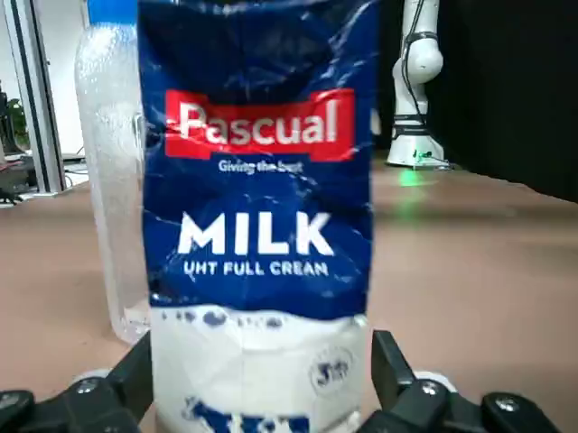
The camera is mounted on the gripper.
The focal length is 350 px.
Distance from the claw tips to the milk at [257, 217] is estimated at 0.084 meters.
